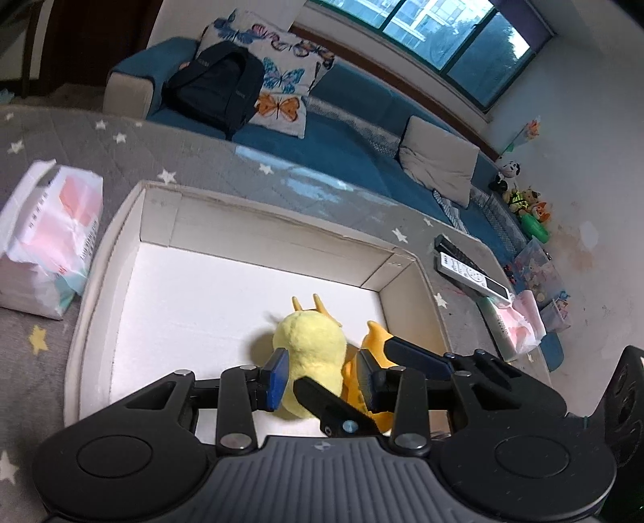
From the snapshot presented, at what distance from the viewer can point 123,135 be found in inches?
11.74

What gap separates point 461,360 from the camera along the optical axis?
18.0 centimetres

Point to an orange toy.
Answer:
(376, 336)

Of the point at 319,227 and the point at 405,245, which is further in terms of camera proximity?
the point at 405,245

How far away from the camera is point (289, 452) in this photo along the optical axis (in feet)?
0.187

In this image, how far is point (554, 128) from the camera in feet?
5.374

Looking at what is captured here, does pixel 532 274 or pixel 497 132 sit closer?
pixel 532 274

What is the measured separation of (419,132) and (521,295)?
1.522 metres

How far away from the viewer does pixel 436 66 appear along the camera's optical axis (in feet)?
6.554

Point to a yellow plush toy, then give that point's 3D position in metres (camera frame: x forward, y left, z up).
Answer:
[312, 348], at (0.199, 0.008, -0.044)

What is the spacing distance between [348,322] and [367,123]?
166.1 centimetres

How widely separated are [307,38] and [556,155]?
201.3cm

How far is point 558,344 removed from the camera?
4.853ft

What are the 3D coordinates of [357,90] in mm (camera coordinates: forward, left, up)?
(1446, -193, 1107)

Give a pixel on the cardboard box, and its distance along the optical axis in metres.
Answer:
[258, 231], 0.251 metres

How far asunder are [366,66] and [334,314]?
1990 millimetres

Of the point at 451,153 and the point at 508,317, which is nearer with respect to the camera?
the point at 508,317

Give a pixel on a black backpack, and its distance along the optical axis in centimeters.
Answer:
(217, 85), 90.1 centimeters

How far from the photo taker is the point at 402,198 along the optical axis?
1406mm

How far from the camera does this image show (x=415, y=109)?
1.586 m

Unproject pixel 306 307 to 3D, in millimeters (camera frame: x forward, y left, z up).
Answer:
(287, 17, -24)
